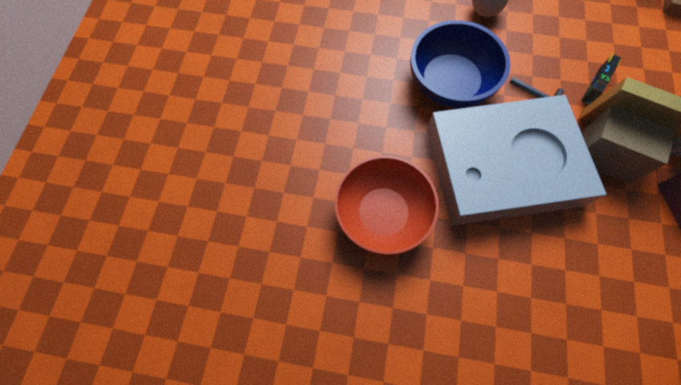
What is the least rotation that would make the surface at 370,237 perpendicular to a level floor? 57°
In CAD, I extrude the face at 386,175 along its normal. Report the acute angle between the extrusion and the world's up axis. 41°
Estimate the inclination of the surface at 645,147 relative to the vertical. 90°
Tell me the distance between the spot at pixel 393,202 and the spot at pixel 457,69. 18.5 cm
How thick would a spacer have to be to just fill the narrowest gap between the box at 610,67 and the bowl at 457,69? 9.4 cm
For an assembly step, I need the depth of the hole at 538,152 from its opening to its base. 0.7 cm
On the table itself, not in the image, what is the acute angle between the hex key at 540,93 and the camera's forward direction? 52°
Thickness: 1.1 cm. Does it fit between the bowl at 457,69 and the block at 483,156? No
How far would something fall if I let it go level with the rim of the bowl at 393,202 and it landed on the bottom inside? 2.9 cm
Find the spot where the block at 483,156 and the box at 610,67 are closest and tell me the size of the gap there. 4.1 cm
